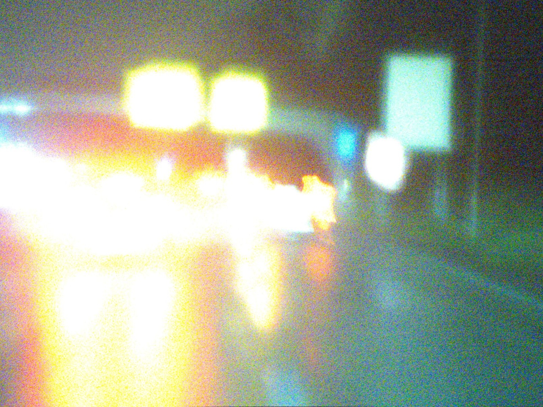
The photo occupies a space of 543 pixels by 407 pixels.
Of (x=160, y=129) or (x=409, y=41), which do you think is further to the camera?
(x=160, y=129)

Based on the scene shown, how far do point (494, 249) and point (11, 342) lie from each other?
16.8 m

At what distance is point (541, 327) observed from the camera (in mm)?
12182

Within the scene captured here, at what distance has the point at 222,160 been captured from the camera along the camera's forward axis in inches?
3098

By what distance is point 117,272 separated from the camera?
19.4m

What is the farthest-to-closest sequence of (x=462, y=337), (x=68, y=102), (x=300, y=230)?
(x=68, y=102) > (x=300, y=230) > (x=462, y=337)

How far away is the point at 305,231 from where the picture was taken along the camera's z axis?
93.3ft

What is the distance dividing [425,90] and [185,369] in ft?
92.5

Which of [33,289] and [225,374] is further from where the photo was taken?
[33,289]

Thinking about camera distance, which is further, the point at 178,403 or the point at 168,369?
the point at 168,369

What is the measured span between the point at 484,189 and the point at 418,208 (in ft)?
7.21

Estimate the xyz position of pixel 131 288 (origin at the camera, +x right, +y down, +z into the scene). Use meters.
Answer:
(-2.34, 1.41, 19.52)

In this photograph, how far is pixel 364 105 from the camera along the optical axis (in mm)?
37428

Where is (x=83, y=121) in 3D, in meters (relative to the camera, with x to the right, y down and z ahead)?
(-12.47, -5.44, 77.31)

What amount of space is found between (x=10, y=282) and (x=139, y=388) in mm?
9023

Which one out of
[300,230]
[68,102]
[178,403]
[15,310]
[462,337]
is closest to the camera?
[178,403]

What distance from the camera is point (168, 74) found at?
255 ft

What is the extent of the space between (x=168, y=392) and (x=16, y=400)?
1103 millimetres

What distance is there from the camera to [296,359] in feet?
32.3

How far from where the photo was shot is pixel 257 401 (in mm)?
8360

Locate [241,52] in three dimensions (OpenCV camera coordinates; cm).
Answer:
(-209, -1032, 7969)

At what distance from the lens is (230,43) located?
79.7 meters

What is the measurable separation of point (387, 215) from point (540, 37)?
9.21 metres
